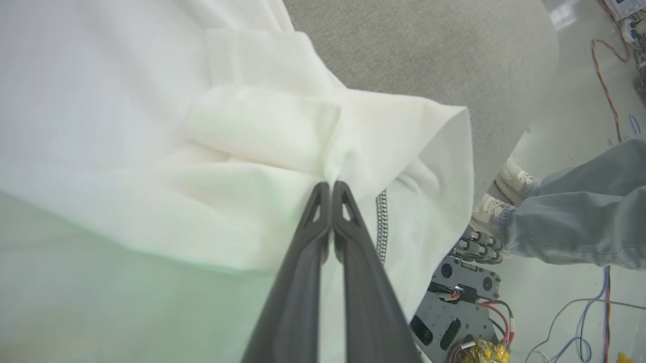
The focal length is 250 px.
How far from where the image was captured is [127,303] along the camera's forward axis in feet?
0.385

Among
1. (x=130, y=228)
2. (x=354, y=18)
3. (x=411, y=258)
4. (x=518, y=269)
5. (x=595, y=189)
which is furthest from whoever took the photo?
(x=518, y=269)

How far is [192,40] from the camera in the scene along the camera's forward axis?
14.6cm

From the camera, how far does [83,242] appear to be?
0.115 metres

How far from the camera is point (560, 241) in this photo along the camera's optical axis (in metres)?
0.567

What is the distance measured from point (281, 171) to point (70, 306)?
0.379 feet

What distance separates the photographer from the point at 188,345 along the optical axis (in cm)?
12.6

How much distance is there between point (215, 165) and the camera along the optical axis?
0.126 meters

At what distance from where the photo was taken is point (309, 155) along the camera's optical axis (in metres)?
0.134

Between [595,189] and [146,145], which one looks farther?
[595,189]

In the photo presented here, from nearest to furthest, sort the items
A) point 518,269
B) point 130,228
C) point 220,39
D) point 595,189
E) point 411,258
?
point 130,228
point 220,39
point 411,258
point 595,189
point 518,269

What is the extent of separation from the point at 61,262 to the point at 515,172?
0.999 meters

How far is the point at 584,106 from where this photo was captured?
1.119m

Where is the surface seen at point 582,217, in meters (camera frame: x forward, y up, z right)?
(0.532, -0.104, 0.593)

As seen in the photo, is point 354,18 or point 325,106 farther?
point 354,18

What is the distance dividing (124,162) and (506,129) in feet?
1.130

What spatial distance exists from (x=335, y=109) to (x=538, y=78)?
0.347 metres

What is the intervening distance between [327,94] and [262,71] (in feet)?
0.132

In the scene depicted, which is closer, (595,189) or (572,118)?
(595,189)

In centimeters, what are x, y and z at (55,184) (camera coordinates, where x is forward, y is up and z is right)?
(11.2, -0.6, -12.5)

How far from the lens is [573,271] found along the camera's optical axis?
0.985 meters

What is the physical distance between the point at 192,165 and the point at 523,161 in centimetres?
111.2

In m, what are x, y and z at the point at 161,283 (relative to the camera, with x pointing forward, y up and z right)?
(0.124, -0.057, -0.081)
